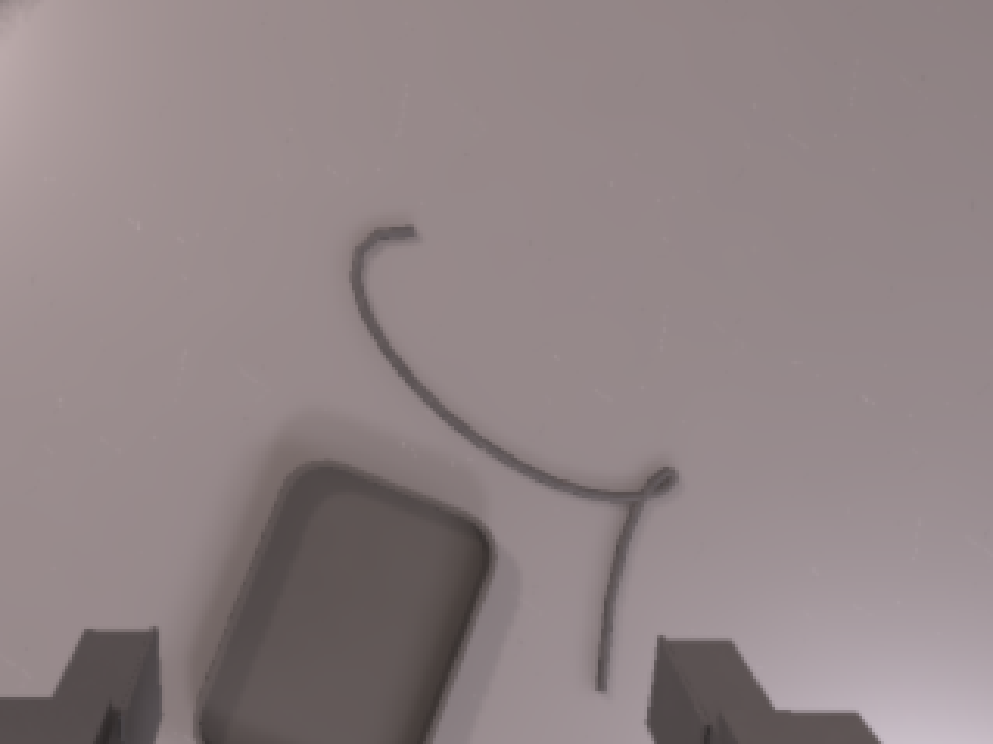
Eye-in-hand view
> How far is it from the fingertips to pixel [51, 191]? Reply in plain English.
About 38.4 centimetres straight-line.
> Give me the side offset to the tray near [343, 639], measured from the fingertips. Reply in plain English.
Roughly 1.7 centimetres to the left for the tray near [343, 639].
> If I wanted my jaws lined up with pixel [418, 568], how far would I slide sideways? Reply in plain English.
Maybe 2.1 centimetres to the right.
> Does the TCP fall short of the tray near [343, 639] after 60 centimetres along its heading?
nope
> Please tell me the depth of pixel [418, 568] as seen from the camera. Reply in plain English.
Depth: 50.3 centimetres.
